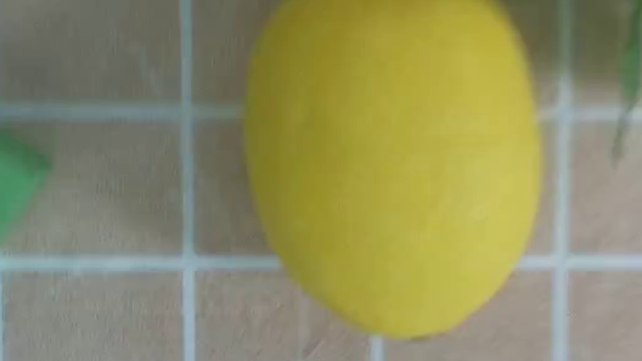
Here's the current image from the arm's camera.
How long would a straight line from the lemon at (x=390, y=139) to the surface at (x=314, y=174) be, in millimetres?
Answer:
18 mm
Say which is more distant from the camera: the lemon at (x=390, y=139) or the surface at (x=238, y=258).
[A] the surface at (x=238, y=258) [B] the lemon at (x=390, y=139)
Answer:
[A] the surface at (x=238, y=258)
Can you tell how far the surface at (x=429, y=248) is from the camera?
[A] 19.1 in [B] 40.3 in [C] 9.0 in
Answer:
[C] 9.0 in
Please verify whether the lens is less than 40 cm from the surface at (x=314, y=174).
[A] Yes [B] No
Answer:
[A] Yes
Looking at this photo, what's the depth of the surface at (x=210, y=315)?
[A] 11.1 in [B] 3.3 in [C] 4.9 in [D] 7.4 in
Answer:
[A] 11.1 in
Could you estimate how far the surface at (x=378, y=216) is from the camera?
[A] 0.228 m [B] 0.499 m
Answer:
[A] 0.228 m
